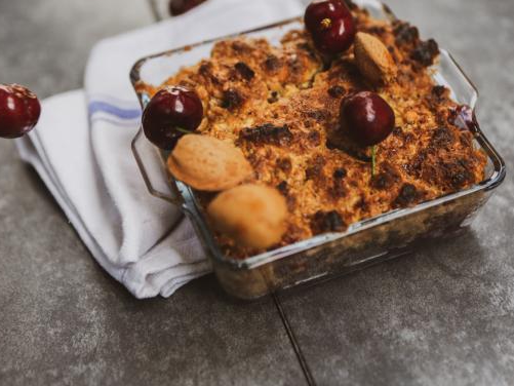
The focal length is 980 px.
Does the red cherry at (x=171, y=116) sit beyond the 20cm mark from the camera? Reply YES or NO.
YES.
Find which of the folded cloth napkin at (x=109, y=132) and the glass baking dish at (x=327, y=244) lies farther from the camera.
The folded cloth napkin is further.
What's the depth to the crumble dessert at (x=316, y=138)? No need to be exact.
43cm, roughly.
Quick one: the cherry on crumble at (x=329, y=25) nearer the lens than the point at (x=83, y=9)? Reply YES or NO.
YES.
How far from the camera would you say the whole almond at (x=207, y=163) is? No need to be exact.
It's about 40cm away.
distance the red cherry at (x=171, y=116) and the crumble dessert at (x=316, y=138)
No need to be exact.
It comes to 6cm.
